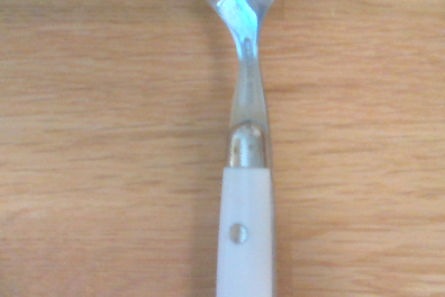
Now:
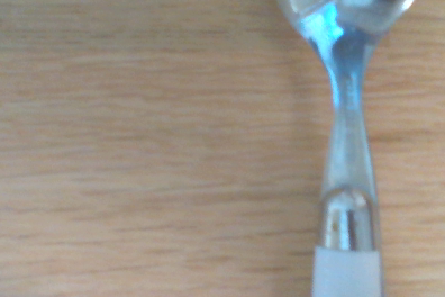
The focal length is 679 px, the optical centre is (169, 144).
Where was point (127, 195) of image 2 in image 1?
[79, 132]
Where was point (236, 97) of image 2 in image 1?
[165, 57]
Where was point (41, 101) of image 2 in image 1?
[13, 59]
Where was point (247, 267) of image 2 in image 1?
[173, 189]
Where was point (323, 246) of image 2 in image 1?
[228, 166]
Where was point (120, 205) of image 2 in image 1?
[74, 140]
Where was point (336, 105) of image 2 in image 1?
[240, 61]
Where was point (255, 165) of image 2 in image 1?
[180, 110]
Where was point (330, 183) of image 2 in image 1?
[235, 120]
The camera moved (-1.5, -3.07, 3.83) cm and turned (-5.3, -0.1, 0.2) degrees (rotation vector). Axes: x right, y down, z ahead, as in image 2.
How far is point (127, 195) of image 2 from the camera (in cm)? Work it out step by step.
Match in image 1: (79, 132)
Lens distortion: small
With the camera's turn undone = (79, 132) rotated by (5.3, 0.1, -0.2) degrees = (80, 69)
Disparity in y = 69 − 195 = -126 px
Pixels from centre = 69 − 144 = -75 px
Depth = (focal length × move down − pixels from centre × move ahead) / disparity = (679 × (-3.07) − (-75) × 3.83) / (-126) = (-2084.53 − (-287.25)) / (-126) = -1797.28 / (-126) = 14.3 cm
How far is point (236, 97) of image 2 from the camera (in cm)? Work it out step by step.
Match in image 1: (165, 57)
Lens distortion: small
With the camera's turn undone = (165, 57) rotated by (5.3, 0.1, -0.2) degrees = (166, -8)
Disparity in y = -8 − 97 = -105 px
Pixels from centre = -8 − 144 = -152 px
Depth = (focal length × move down − pixels from centre × move ahead) / disparity = (679 × (-3.07) − (-152) × 3.83) / (-105) = (-2084.53 − (-582.16)) / (-105) = -1502.37 / (-105) = 14.3 cm
